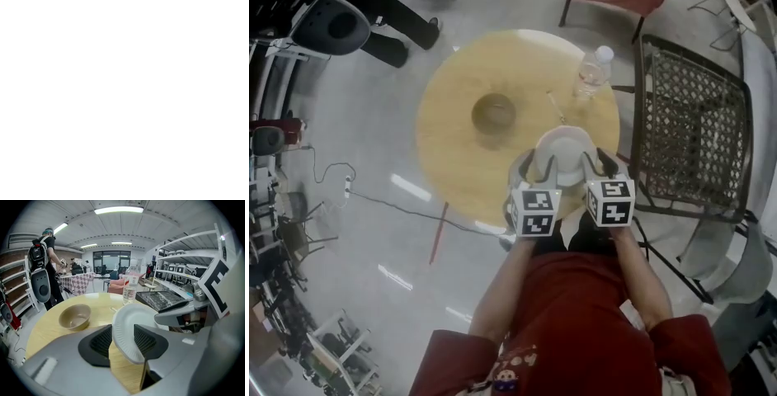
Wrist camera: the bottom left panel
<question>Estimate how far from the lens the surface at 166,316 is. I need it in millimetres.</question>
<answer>About 92mm from the camera.</answer>
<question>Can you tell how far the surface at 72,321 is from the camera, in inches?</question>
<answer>It's 6.8in away.</answer>
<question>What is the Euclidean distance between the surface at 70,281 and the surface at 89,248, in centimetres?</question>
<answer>That's roughly 497.5cm.</answer>
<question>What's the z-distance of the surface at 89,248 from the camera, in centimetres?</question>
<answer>Looks like 366.1cm.</answer>
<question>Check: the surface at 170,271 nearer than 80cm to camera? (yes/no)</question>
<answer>no</answer>
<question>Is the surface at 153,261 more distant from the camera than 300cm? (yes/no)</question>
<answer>yes</answer>
